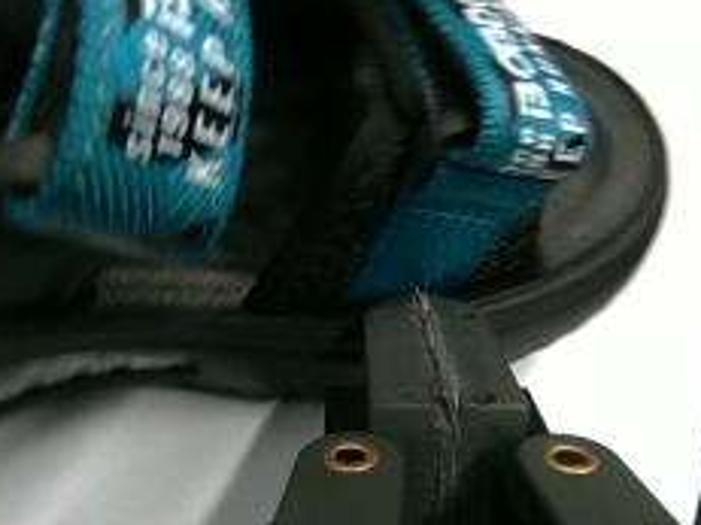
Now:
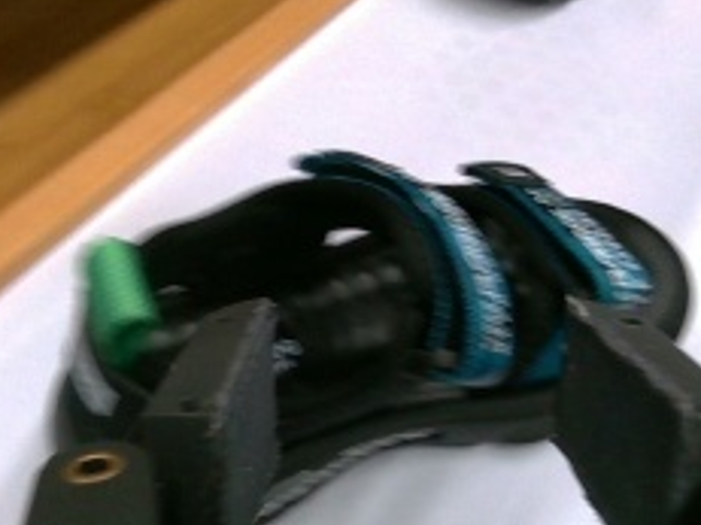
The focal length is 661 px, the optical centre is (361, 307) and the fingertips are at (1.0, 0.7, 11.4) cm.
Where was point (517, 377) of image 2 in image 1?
[341, 285]
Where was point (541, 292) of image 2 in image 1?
[385, 125]
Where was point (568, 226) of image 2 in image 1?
[461, 0]
